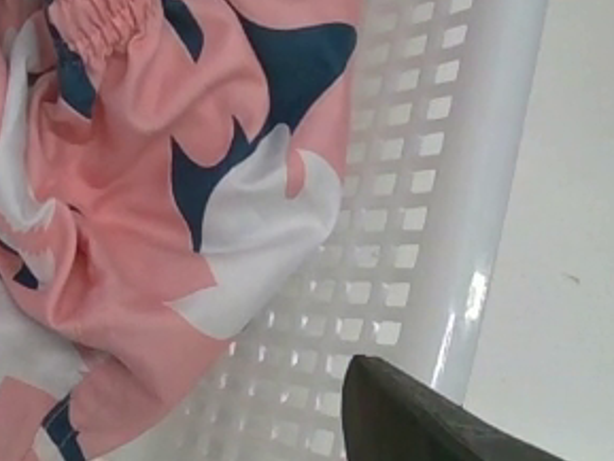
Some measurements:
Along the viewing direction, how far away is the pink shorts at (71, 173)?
Roughly 26.1 cm

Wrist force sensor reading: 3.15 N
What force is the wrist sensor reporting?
The wrist sensor is reporting 3.15 N.

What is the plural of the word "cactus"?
Cacti or cactuses.

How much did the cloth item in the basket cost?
Can't tell from the photo.

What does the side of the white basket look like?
It has a grid of small, roughly square holes.

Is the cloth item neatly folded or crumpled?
Crumpled.

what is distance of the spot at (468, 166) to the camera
Roughly 24.3 cm

